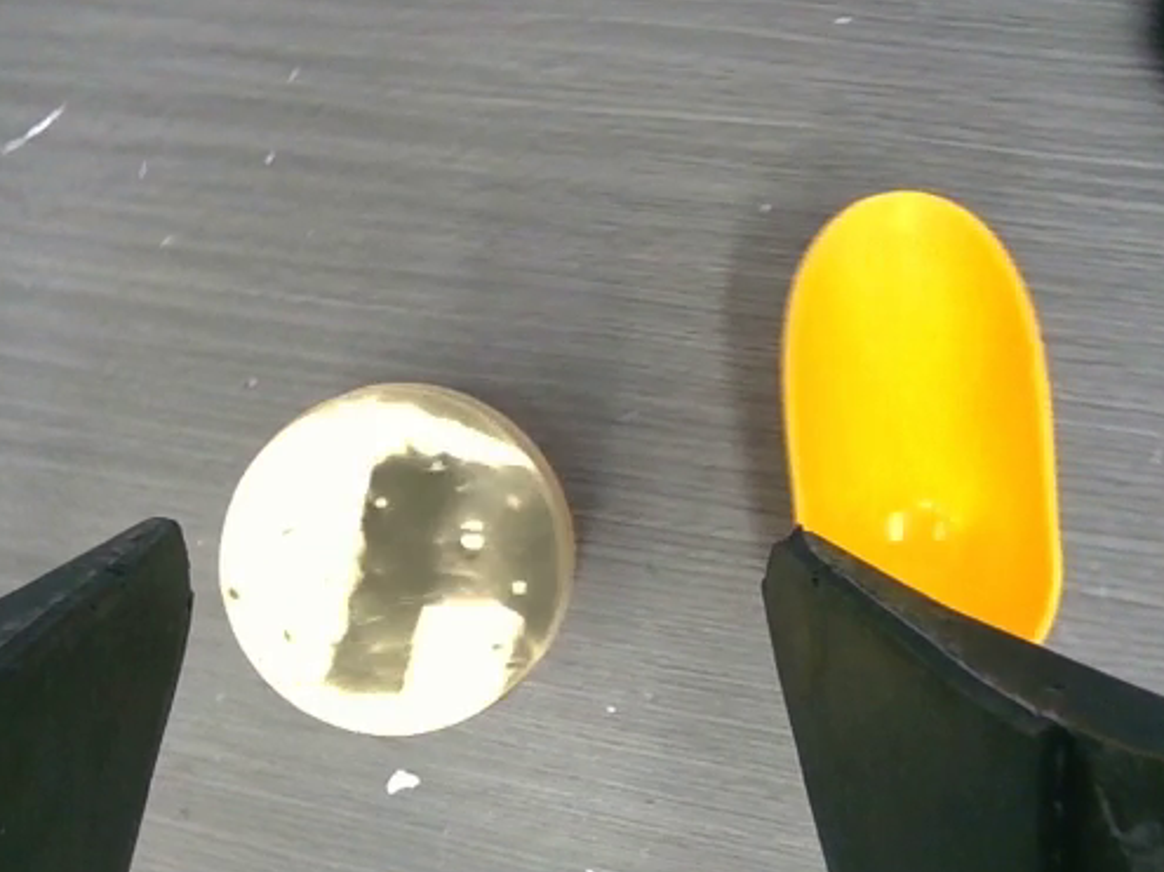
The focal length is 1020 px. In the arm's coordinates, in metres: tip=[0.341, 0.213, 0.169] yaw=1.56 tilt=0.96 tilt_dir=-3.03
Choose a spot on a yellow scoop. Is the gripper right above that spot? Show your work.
Yellow scoop: at (920, 419)
Going straight down, the gripper lands at: (547, 536)
Error right in the picture ≈ 0.089 m
Error up in the picture ≈ 0.028 m
Picture right, in the arm's axes = (cos(yaw), sin(yaw)) = (cos(1.56), sin(1.56)) = (0.011, 1.000)
Picture up, in the arm's axes = (-sin(yaw), cos(yaw)) = (-1.000, 0.011)
Move = error right × picture right + error up × picture up = 0.089 × (0.011, 1.000) + 0.028 × (-1.000, 0.011) = (-0.027, 0.089) m
Goal = tip + move = (0.341, 0.213) + (-0.027, 0.089) = (0.314, 0.302) m
Length of the move = √((-0.027)² + 0.089²) = 0.093 m
Lined up (within 0.02 m)? 0.093 ≥ 0.02, so no
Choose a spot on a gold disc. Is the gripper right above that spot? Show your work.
Gold disc: at (400, 541)
Going straight down, the gripper lands at: (547, 536)
Error right in the picture ≈ -0.035 m
Error up in the picture ≈ -0.001 m
Picture right, in the arm's axes = (cos(yaw), sin(yaw)) = (cos(1.56), sin(1.56)) = (0.011, 1.000)
Picture up, in the arm's axes = (-sin(yaw), cos(yaw)) = (-1.000, 0.011)
Move = error right × picture right + error up × picture up = -0.035 × (0.011, 1.000) + (-0.001) × (-1.000, 0.011) = (0.001, -0.035) m
Goal = tip + move = (0.341, 0.213) + (0.001, -0.035) = (0.342, 0.178) m
Length of the move = √(0.001² + (-0.035)²) = 0.035 m
Lined up (within 0.02 m)? 0.035 ≥ 0.02, so no
